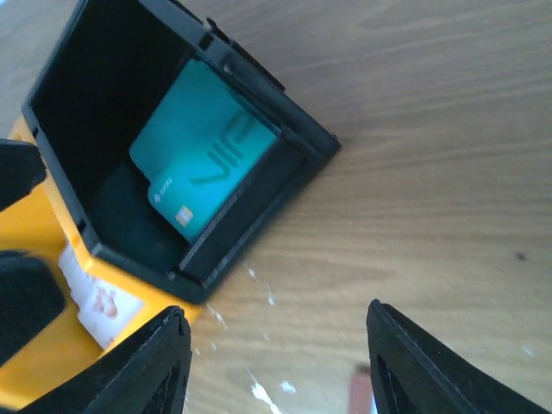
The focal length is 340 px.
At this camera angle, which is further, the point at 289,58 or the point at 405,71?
the point at 289,58

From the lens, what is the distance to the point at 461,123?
0.532 feet

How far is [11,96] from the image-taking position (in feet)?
1.426

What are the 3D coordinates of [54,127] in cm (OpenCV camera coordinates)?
(-15.8, -5.7, 23.6)

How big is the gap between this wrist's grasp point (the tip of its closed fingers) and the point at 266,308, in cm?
11.2

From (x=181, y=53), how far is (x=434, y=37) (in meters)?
0.189

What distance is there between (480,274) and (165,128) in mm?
204

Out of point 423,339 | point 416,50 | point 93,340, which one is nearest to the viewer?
point 423,339

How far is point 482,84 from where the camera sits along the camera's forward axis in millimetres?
160

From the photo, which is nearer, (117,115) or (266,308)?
(266,308)

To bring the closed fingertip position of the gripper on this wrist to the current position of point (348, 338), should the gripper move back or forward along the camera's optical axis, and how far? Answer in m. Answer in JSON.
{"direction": "forward", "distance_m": 0.081}

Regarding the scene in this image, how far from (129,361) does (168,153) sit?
0.177 m

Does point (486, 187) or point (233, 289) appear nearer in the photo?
point (486, 187)

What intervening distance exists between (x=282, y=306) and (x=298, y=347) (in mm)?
24

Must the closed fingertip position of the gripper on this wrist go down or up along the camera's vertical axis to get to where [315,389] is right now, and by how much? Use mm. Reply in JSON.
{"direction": "down", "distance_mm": 65}

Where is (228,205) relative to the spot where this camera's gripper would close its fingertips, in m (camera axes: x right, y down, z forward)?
(-0.026, -0.034, 0.082)

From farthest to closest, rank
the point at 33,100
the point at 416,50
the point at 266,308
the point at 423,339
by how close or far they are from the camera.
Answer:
1. the point at 33,100
2. the point at 266,308
3. the point at 416,50
4. the point at 423,339

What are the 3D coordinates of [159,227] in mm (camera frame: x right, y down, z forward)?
(-76, 12, 219)

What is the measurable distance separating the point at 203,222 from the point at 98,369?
149 mm

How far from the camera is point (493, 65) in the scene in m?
0.159

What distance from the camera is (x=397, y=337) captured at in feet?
0.247

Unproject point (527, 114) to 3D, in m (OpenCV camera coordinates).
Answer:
(0.112, -0.042, 0.149)

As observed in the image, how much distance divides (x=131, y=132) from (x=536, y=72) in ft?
0.907

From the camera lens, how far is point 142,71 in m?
0.267

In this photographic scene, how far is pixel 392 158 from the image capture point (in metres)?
0.177

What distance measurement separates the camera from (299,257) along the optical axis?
0.197 m

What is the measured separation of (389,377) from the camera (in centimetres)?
8.3
